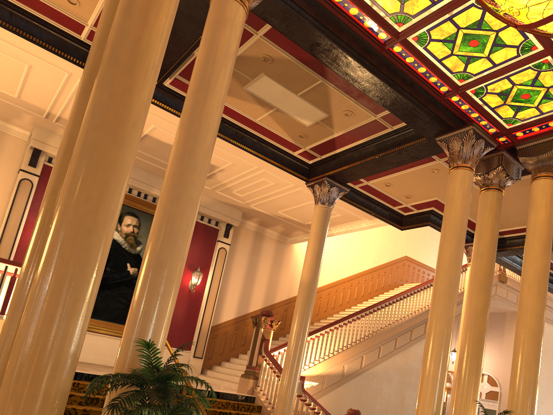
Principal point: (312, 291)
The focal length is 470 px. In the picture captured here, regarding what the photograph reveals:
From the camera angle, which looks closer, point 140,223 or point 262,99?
point 262,99

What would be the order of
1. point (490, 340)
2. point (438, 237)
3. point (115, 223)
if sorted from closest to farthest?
point (115, 223), point (490, 340), point (438, 237)

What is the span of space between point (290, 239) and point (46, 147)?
23.5 feet

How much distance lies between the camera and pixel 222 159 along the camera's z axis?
33.1 feet

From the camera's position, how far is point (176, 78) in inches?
286

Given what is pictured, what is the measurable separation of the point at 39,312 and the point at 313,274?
6.54 metres

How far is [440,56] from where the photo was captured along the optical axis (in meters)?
5.84

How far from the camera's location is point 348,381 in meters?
11.3

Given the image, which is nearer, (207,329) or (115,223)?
(115,223)

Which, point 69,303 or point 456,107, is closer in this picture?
point 69,303

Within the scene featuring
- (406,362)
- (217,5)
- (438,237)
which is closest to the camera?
(217,5)

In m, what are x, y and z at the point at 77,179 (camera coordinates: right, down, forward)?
(-1.41, -0.66, 2.79)

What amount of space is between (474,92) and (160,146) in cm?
663

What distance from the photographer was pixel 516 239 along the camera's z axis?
11217 millimetres

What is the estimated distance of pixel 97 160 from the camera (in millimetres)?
2816

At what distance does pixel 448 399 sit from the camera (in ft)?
59.8

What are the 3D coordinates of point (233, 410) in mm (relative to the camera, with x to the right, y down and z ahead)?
(-1448, 2215, 8692)

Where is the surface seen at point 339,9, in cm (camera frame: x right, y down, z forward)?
(26, -322, 538)

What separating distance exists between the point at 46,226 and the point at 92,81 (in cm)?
119

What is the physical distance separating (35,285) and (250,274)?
37.5 ft

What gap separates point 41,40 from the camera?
6602 millimetres

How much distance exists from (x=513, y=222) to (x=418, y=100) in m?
5.18

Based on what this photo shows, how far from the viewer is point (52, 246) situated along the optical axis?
271 centimetres
